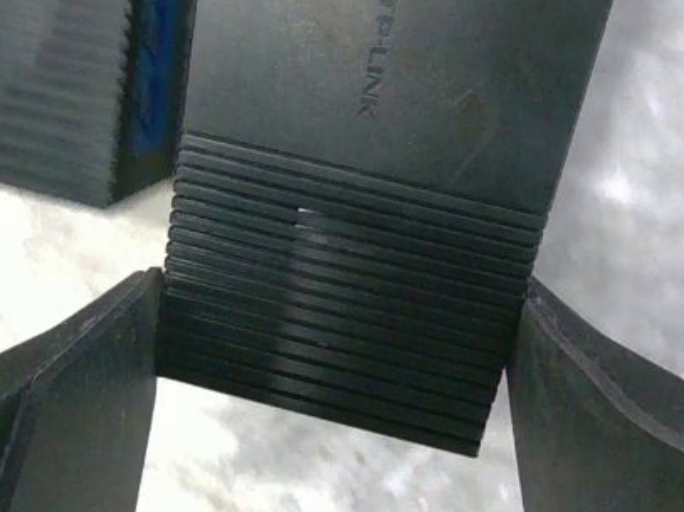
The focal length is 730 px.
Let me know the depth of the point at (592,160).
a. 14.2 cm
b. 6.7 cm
a
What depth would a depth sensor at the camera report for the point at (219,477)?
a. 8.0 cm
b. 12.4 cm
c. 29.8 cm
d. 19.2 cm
d
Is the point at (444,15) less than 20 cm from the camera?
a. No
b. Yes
b
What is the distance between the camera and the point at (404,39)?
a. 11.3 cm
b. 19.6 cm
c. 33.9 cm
a
